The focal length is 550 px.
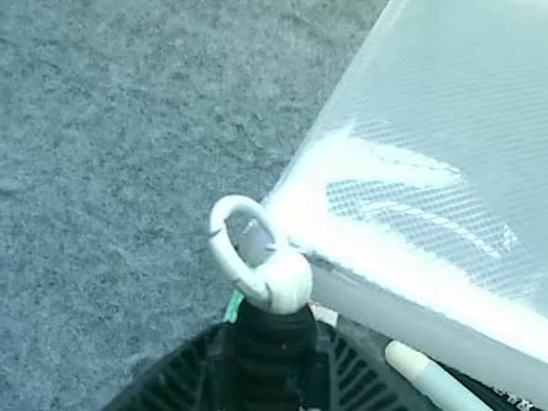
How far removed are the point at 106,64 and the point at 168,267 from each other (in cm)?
10.3

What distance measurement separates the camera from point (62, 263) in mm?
241

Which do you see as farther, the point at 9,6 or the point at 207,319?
the point at 9,6

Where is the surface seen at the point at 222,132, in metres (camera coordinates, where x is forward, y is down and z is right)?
(0.246, -0.032, -0.022)

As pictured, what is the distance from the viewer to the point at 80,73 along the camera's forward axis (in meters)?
0.268

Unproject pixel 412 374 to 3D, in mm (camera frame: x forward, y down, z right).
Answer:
(196, 61, 50)

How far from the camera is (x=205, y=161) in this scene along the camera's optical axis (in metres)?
0.243

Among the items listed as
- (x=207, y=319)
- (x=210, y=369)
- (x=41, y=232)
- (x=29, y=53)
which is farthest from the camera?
(x=29, y=53)

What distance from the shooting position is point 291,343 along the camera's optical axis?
11.3 cm

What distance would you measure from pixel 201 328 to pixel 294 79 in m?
0.114

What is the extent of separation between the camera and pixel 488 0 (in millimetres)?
242

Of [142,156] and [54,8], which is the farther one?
[54,8]

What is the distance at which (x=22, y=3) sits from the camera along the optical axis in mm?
286

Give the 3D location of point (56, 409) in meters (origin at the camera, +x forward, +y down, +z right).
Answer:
(0.222, 0.081, -0.086)

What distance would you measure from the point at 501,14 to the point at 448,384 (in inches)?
6.17

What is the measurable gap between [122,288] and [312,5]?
15.1 cm

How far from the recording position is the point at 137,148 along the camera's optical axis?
9.87 inches

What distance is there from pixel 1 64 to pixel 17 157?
0.167 feet

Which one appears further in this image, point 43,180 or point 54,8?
point 54,8

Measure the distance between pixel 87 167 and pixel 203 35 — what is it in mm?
80

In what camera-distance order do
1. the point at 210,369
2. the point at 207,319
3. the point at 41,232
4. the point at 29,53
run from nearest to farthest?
the point at 210,369
the point at 207,319
the point at 41,232
the point at 29,53

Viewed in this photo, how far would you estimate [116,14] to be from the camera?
274 millimetres

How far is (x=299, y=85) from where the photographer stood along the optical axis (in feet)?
0.809
